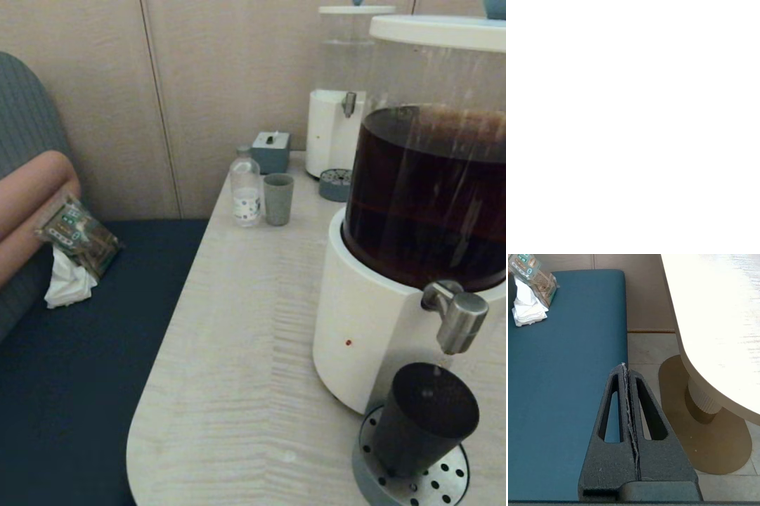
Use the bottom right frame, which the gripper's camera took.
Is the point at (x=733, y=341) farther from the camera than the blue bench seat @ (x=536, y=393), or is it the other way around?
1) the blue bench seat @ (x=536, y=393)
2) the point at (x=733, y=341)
1) the blue bench seat @ (x=536, y=393)
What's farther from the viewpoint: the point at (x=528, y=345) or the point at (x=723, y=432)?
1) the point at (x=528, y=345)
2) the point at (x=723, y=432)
2) the point at (x=723, y=432)
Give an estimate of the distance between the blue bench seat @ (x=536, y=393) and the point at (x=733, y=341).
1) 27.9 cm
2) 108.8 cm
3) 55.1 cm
3) 55.1 cm
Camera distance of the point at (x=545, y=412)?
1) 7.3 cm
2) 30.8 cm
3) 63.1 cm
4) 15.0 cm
3) 63.1 cm
